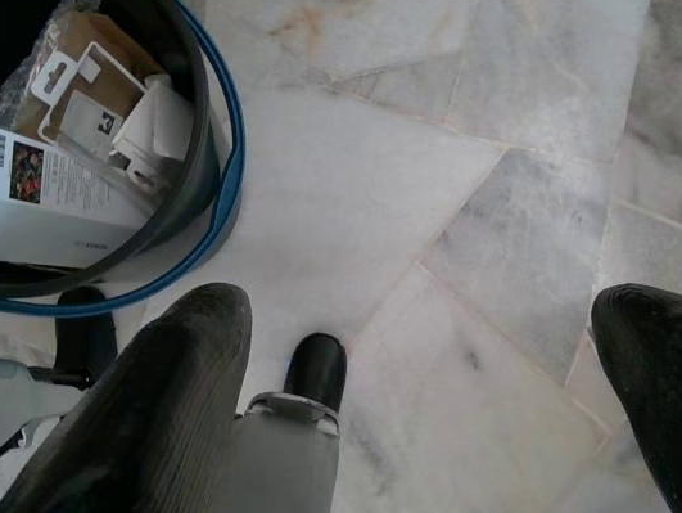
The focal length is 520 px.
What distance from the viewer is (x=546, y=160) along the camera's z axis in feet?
2.090

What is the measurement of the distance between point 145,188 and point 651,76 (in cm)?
62.6

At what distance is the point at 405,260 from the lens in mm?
631

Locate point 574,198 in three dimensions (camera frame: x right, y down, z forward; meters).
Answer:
(0.290, -0.071, 0.635)

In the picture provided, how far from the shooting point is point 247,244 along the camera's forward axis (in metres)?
0.626

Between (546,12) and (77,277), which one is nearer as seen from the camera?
(77,277)

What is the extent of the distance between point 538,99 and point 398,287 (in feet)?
0.958

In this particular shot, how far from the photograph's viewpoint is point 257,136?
2.083 feet

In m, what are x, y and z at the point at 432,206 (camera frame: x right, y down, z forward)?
(0.112, -0.061, 0.634)

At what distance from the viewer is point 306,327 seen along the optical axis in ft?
2.050

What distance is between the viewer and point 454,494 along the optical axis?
0.610 metres

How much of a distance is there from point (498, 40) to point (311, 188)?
299 millimetres

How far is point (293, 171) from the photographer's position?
2.080 feet

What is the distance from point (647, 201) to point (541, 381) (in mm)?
261

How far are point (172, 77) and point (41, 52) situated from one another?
145mm

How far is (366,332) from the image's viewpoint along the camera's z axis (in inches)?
24.62

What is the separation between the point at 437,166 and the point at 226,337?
1.911ft

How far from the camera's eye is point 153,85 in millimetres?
524

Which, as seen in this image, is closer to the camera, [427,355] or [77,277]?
[77,277]

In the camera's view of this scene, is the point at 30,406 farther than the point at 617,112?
No

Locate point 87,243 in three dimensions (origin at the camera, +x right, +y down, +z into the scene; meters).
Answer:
(-0.252, -0.013, 0.515)
